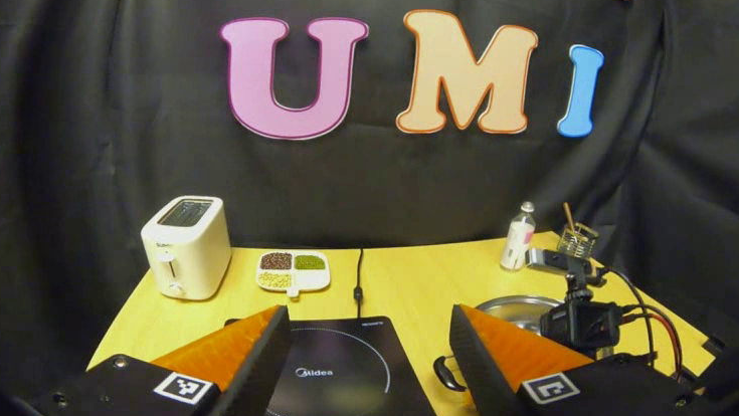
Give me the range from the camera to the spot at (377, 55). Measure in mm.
582 mm
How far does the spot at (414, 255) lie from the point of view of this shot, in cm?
75.9 cm
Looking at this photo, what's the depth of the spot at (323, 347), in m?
0.412 m
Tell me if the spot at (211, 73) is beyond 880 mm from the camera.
no
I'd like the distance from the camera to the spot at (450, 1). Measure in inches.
21.1 in
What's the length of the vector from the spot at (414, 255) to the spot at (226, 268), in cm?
43.2 cm
